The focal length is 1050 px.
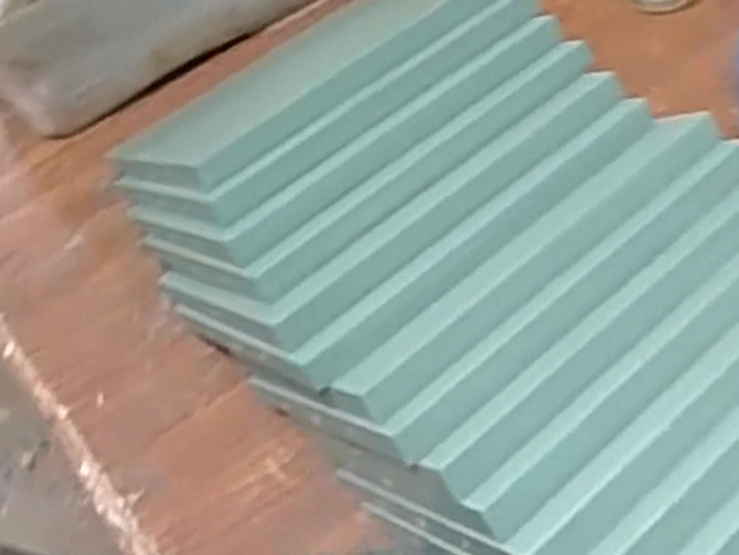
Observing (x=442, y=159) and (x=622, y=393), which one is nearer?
(x=622, y=393)

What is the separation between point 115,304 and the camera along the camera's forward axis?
1.583 ft

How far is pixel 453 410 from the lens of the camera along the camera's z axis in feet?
1.10

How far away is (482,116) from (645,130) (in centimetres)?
6.4

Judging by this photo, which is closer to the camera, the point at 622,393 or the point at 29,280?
the point at 622,393

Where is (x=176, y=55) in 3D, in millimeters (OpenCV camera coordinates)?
(-101, -117, 544)

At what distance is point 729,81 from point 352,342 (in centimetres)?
28.5

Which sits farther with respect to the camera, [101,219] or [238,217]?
[101,219]

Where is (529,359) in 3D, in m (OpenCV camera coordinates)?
(0.052, 0.026, 0.346)

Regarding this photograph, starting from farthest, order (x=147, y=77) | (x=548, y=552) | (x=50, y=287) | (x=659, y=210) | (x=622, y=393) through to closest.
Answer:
(x=147, y=77)
(x=50, y=287)
(x=659, y=210)
(x=622, y=393)
(x=548, y=552)

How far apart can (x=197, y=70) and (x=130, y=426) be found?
202 millimetres

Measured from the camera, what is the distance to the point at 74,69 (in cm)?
50.8

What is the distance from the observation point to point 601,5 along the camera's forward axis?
571 millimetres

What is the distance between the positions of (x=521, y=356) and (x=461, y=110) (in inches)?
4.64

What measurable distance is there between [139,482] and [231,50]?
240 mm

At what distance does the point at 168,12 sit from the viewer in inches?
20.29

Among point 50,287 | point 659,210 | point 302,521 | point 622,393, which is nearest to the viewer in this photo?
point 622,393

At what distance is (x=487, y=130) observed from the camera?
0.41 metres

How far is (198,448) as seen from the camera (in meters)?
0.44

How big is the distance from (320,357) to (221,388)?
11.7 centimetres

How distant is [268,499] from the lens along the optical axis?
0.43m

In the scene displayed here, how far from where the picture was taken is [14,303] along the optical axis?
482 mm

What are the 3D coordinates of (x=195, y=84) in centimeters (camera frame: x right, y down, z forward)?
(-9.1, -10.1, 54.4)
